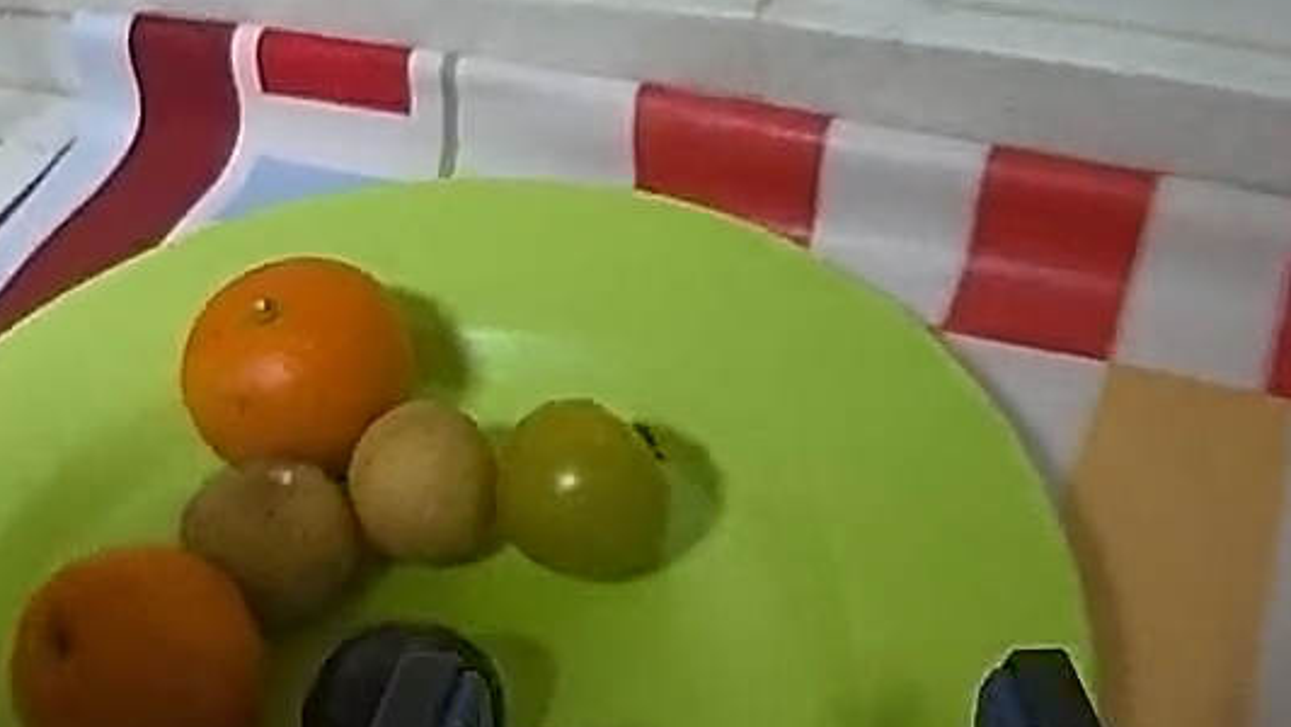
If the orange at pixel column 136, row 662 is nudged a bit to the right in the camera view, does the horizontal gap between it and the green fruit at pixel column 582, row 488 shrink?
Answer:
yes
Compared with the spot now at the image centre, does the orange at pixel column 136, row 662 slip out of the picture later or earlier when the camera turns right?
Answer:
earlier
